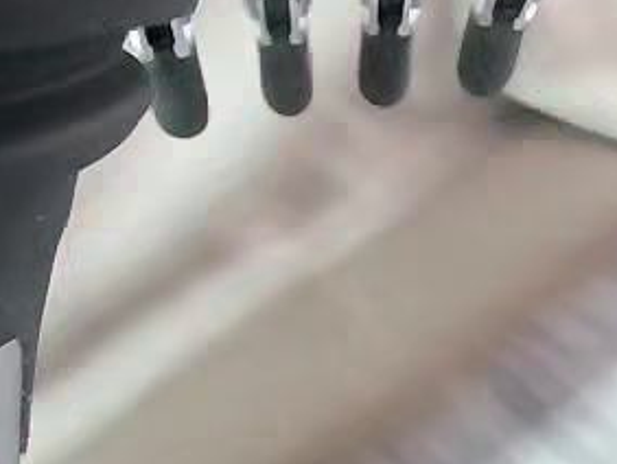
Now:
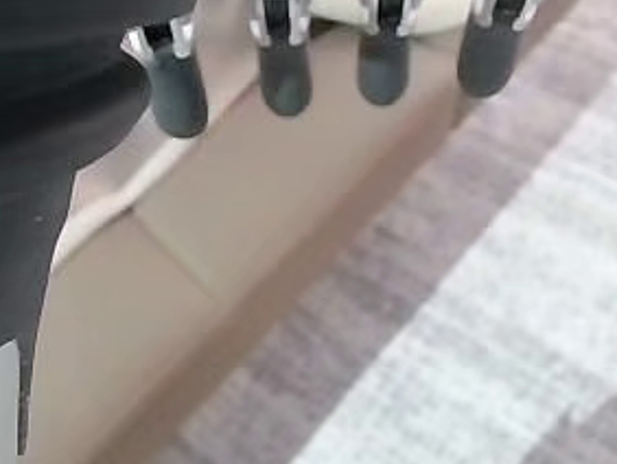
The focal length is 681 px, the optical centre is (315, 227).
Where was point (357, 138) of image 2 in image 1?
[523, 228]
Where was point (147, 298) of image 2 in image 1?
[285, 341]
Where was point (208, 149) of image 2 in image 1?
[373, 208]
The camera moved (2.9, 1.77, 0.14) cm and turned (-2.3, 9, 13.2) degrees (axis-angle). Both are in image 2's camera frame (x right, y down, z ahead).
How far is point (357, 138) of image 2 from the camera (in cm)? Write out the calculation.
Same point in image 1: (523, 228)
Lens distortion: small
With the camera's turn undone = (523, 228) rotated by (2.3, -9, -13.2) degrees = (404, 167)
Parallax in x = 404 - 357 = 47 px
Pixels from centre = 404 - 315 = 89 px
Depth = (focal length · move right - pixels from centre · move ahead) / parallax = (681 · 2.9 - 89 · 0.14) / 47 = (1974.9 - 12.46) / 47 = 1962.44 / 47 = 41.8 cm
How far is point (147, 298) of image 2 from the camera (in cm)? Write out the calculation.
Same point in image 1: (285, 341)
Lens distortion: small
With the camera's turn undone = (285, 341) rotated by (2.3, -9, -13.2) degrees = (202, 331)
Parallax in x = 202 - 147 = 55 px
Pixels from centre = 202 - 315 = -113 px
Depth = (focal length · move right - pixels from centre · move ahead) / parallax = (681 · 2.9 - (-113) · 0.14) / 55 = (1974.9 - (-15.82)) / 55 = 1990.72 / 55 = 36.2 cm
